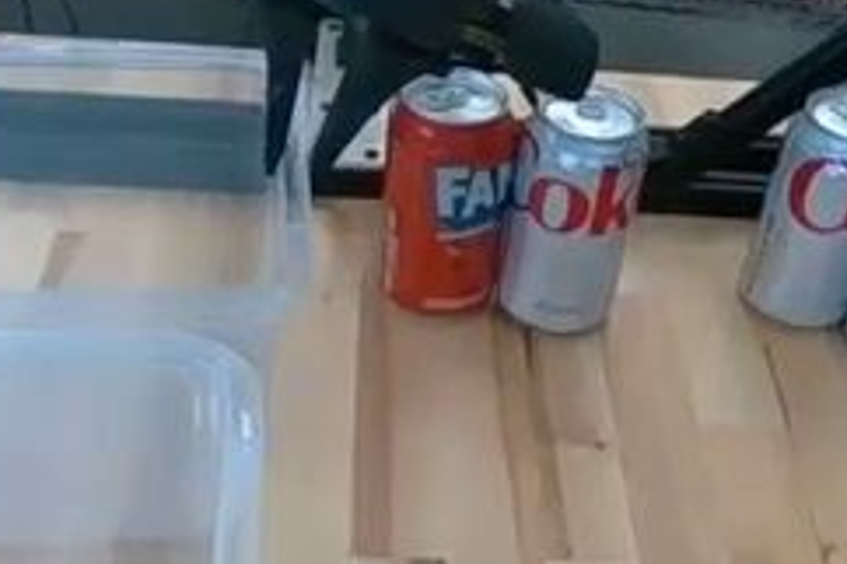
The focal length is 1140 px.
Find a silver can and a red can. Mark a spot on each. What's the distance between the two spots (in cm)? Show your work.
Silver can: pixel (582, 152), depth ≈ 55.1 cm
Red can: pixel (449, 134), depth ≈ 54.9 cm
Difference across the image ≈ 6.5 cm
Depth difference = 55.1 - 54.9 = 0.2 cm
Distance = √(difference across the image² + depth difference²) = √(6.5² + 0.2²) = 6.5 cm
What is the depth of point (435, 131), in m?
0.55
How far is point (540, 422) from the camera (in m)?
0.57
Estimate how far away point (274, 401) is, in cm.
57.0
